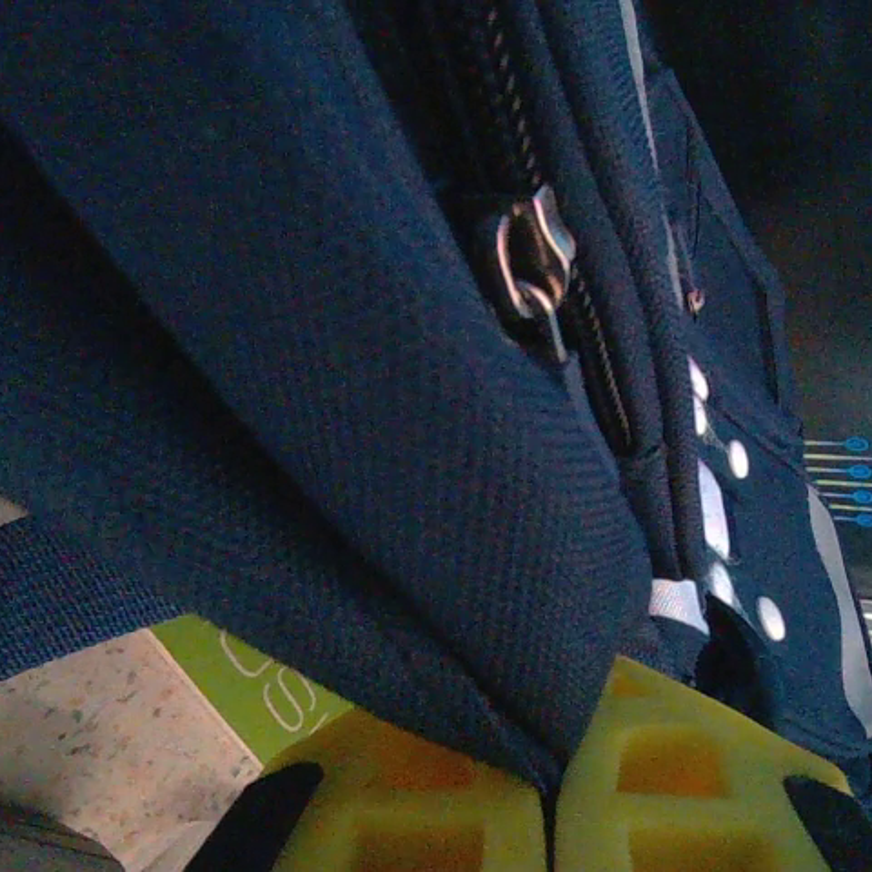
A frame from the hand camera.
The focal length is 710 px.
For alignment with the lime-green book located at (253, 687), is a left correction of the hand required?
Yes.
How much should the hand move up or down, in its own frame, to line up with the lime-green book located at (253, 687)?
Down: 75 millimetres.
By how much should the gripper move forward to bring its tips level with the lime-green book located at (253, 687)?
70 millimetres.
